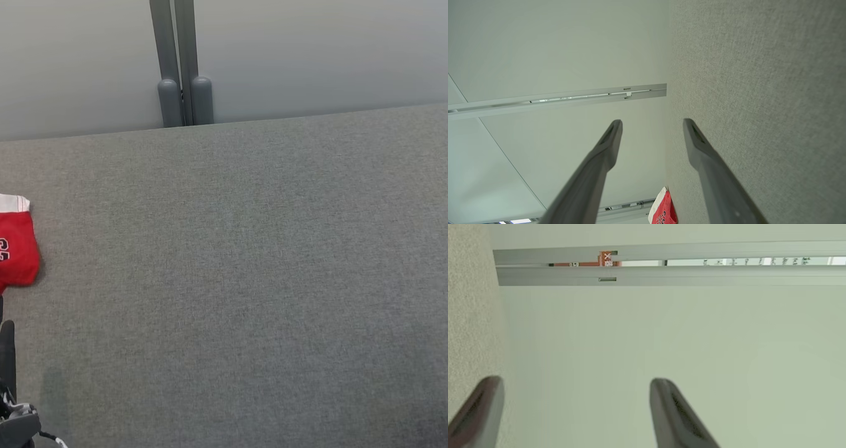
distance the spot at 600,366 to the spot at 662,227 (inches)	12.4
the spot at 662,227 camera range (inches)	28.1
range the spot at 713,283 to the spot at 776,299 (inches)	5.1
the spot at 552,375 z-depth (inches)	32.6
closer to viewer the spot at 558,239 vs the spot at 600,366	spot at 558,239
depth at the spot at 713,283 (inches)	30.2
